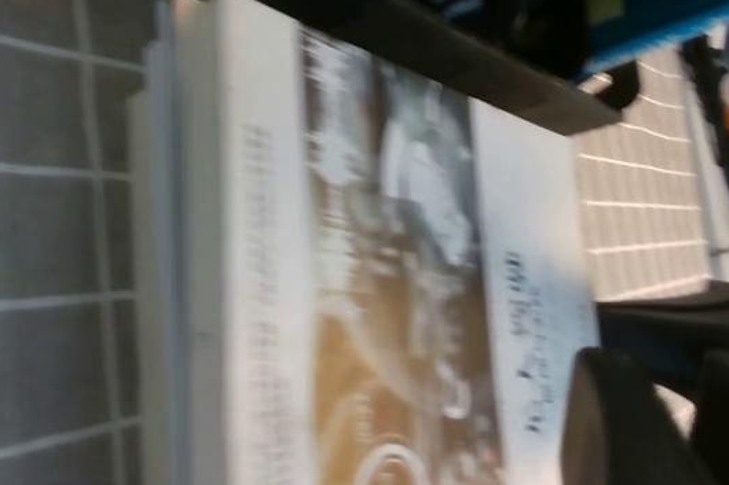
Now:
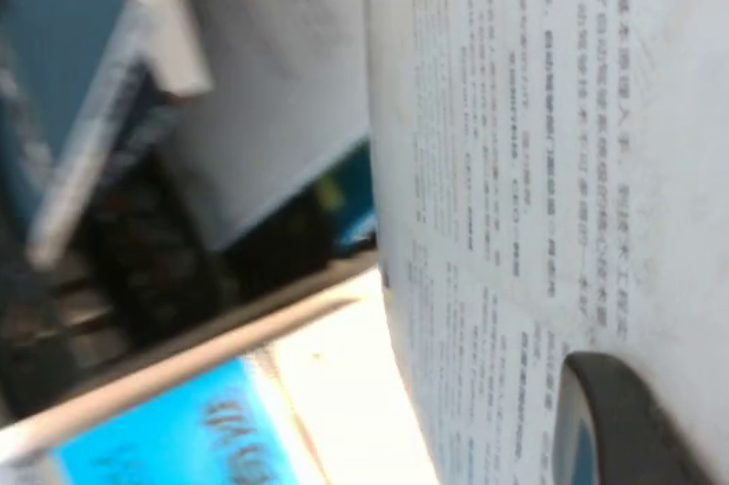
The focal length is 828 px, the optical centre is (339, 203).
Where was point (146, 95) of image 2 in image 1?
out of view
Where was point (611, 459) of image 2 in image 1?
on the gripper
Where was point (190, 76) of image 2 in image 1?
out of view
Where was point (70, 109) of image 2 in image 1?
out of view
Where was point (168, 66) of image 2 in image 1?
out of view
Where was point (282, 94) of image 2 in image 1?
out of view
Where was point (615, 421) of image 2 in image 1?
on the gripper
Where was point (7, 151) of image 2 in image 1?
out of view
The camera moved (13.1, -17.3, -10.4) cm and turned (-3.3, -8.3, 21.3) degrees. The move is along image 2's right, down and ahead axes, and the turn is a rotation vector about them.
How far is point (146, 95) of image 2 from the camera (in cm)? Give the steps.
Match in image 1: out of view, so can't triangulate
Estimated depth ≈ 27.9 cm
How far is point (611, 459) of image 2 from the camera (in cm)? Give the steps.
Match in image 1: it moves with the camera, so can't triangulate
Estimated depth ≈ 8.2 cm
